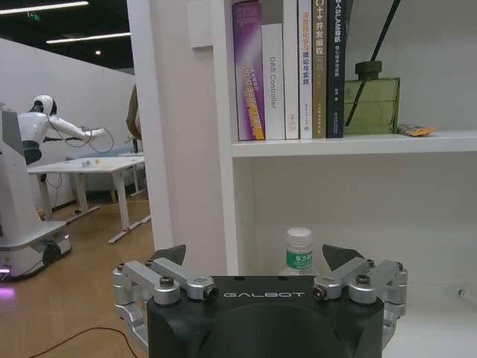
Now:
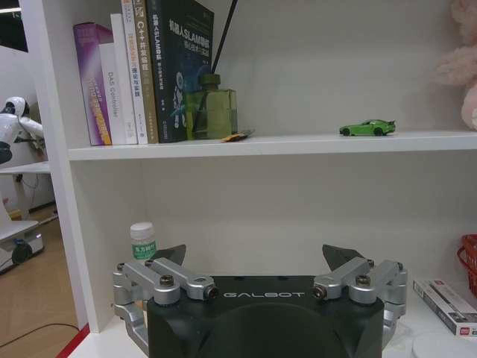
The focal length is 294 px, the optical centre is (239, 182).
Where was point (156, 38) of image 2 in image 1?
[337, 17]
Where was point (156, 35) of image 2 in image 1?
[337, 14]
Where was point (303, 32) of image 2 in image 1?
[457, 15]
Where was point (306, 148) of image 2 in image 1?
out of view
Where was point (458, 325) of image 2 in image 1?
out of view
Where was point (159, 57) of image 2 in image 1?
[337, 40]
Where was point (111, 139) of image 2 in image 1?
[265, 133]
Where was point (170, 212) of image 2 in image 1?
[281, 214]
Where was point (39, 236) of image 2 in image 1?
[67, 236]
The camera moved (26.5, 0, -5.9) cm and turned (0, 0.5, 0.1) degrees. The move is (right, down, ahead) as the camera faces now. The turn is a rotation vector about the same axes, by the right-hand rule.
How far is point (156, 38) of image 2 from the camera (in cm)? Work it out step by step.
Match in image 1: (337, 17)
Lens distortion: small
Without the rotation = (337, 17) rotated by (0, -0.5, -0.1) degrees = (334, 17)
Disparity in x = 334 − 156 = 178 px
Pixels from centre = 334 − 239 = 95 px
Depth = (focal length × move right − pixels from centre × move ahead) / disparity = (294 × 26.5 − 95 × (-5.9)) / 178 = (7791 − (-560.5)) / 178 = 8351.5 / 178 = 46.9 cm
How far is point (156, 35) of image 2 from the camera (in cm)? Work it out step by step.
Match in image 1: (337, 14)
Lens distortion: small
Without the rotation = (337, 14) rotated by (0, -0.5, -0.1) degrees = (334, 14)
Disparity in x = 334 − 156 = 178 px
Pixels from centre = 334 − 239 = 95 px
Depth = (focal length × move right − pixels from centre × move ahead) / disparity = (294 × 26.5 − 95 × (-5.9)) / 178 = (7791 − (-560.5)) / 178 = 8351.5 / 178 = 46.9 cm
